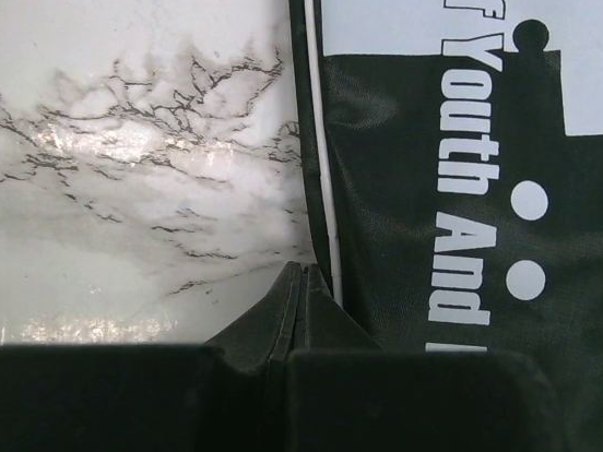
**Quick one: depth of the surface at <412, 95>? [cm] Reply in plain English.**
The estimated depth of the surface at <412, 95> from the camera is 13.7 centimetres.

**What's the camera's distance to the surface at <460, 54>? [cm] Reply in plain English.**
The surface at <460, 54> sits 13.5 centimetres from the camera.

**Tell me if the surface at <469, 337> is nearer to the camera than 28 centimetres. Return a boolean.**
True

**Report the depth value at the surface at <285, 8>. [cm] Reply in plain English.**
The surface at <285, 8> is at a depth of 14.9 centimetres.

